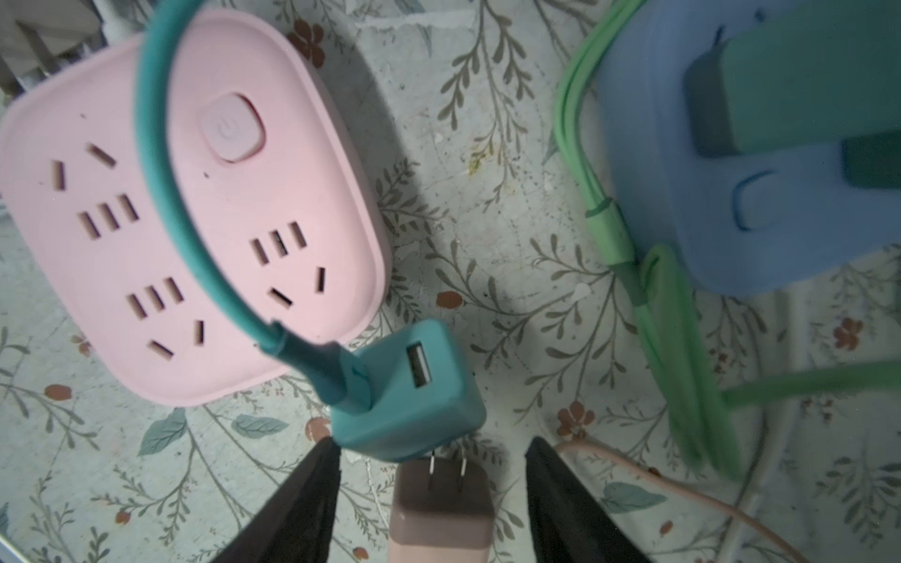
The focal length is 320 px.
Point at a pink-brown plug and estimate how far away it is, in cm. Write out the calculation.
Pixel: (439, 507)
Endpoints: (391, 509), (494, 509)
Size in the image = 494 - 391 = 103 px
Physical size ~ 4.1 cm
Depth = focal length * physical size / size in the image = 320 * 4.1 / 103 = 12.7 cm
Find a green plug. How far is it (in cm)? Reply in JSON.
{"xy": [805, 73], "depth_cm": 6.2}
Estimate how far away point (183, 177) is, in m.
0.090
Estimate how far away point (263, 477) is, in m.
0.144
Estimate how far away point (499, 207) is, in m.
0.125
